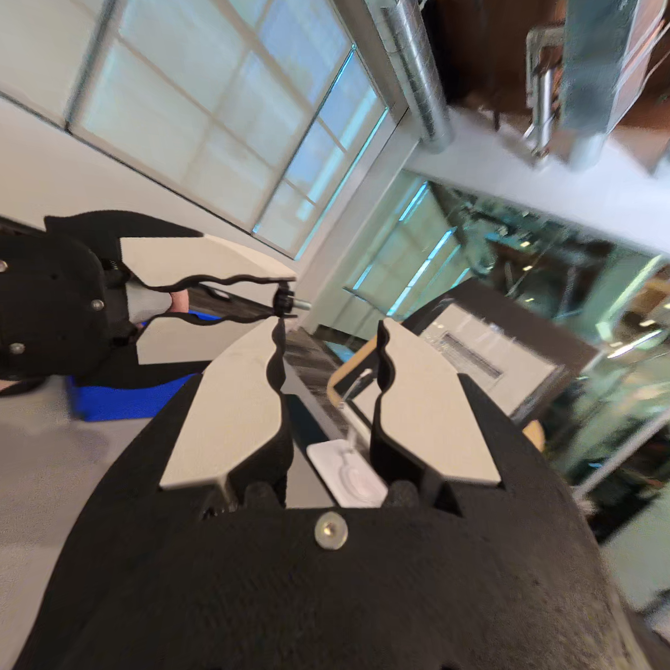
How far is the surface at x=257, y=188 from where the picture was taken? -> 291.3 centimeters
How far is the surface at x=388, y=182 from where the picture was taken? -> 332.7 centimeters
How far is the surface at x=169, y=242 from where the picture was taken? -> 15.0 centimeters
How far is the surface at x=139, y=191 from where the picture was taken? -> 227.8 centimeters
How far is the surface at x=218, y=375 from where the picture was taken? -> 9.2 centimeters
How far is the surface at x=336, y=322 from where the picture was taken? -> 483.9 centimeters
